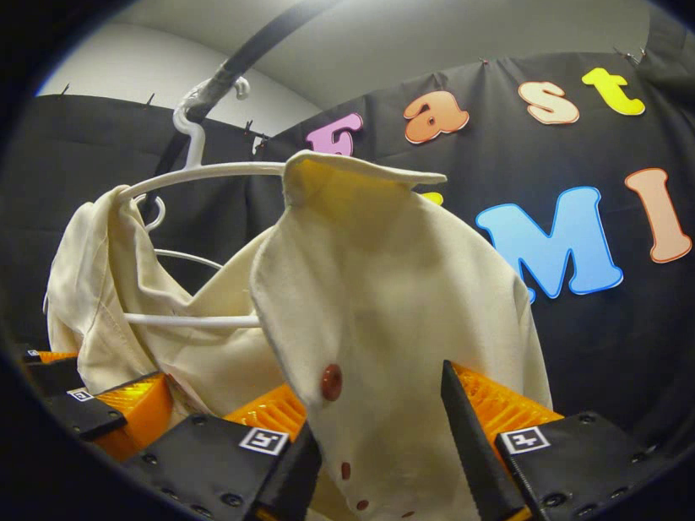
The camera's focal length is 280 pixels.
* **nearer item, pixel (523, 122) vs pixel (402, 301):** Pixel (402, 301).
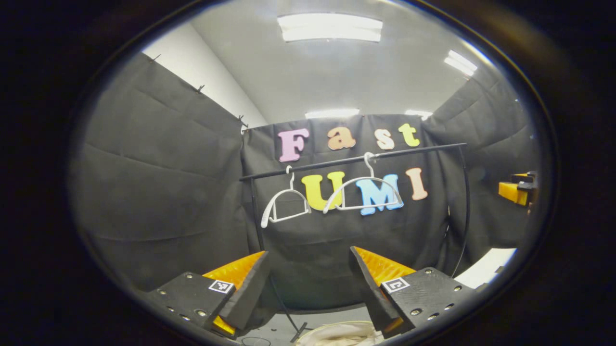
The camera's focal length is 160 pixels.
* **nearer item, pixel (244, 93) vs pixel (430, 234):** Pixel (430, 234).
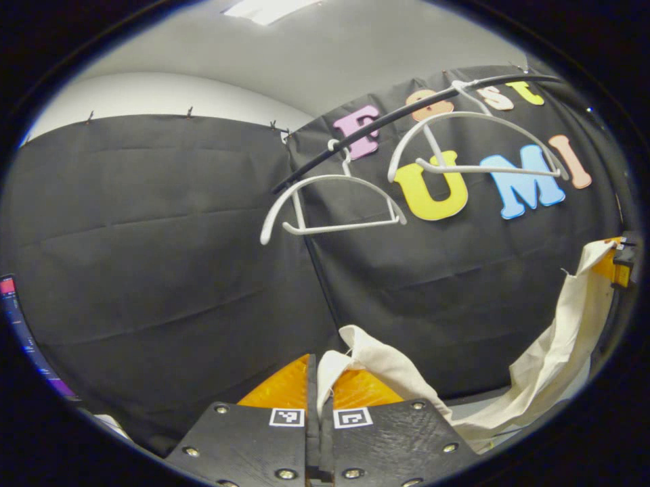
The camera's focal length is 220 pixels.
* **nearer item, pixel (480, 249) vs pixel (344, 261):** Pixel (480, 249).
